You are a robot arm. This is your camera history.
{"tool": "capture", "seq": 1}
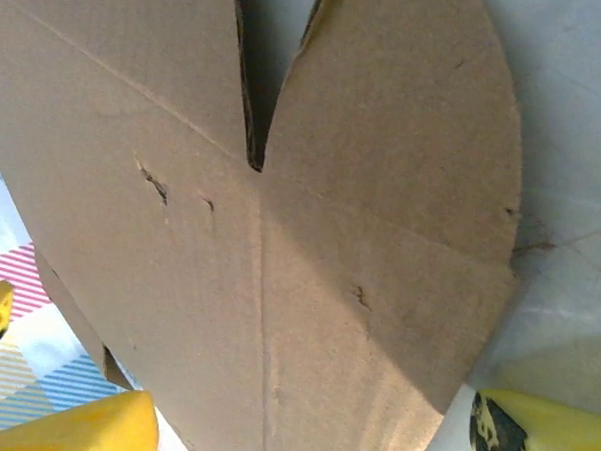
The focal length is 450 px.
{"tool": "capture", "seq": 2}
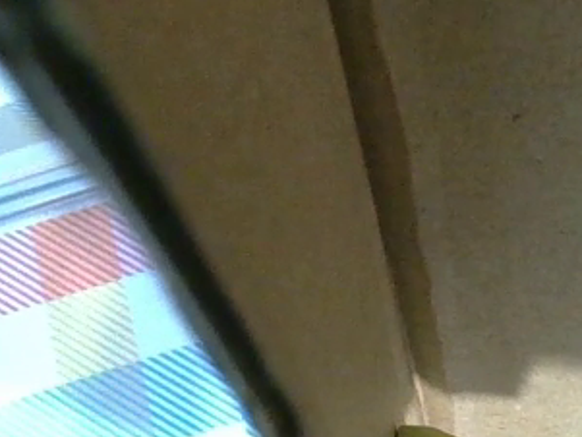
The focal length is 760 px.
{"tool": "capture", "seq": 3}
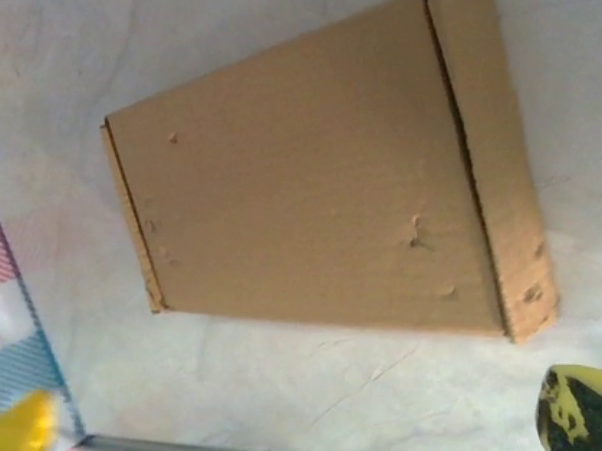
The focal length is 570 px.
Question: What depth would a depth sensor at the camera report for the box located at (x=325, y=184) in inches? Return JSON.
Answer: {"result_in": 11.7}

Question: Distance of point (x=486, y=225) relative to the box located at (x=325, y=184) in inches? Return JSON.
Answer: {"result_in": 3.3}

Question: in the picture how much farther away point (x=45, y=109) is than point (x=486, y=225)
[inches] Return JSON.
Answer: {"result_in": 12.6}

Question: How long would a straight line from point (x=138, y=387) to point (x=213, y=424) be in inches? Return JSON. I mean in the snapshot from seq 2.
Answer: {"result_in": 3.4}

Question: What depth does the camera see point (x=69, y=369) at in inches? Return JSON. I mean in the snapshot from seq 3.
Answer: {"result_in": 29.3}

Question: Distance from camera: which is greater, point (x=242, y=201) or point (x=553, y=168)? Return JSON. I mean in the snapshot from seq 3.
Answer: {"result": "point (x=242, y=201)"}

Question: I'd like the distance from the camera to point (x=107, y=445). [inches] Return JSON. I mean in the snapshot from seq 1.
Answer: {"result_in": 2.9}

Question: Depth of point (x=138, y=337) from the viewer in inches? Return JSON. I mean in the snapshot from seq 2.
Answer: {"result_in": 31.5}

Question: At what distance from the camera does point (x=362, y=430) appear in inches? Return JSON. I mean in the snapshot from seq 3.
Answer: {"result_in": 16.5}

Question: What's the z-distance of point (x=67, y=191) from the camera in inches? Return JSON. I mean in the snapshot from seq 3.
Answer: {"result_in": 23.4}

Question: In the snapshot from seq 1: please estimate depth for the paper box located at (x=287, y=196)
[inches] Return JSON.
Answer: {"result_in": 4.0}

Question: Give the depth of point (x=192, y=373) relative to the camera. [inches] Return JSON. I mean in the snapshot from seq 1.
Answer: {"result_in": 8.3}

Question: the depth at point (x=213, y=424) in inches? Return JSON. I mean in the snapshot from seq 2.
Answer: {"result_in": 30.1}

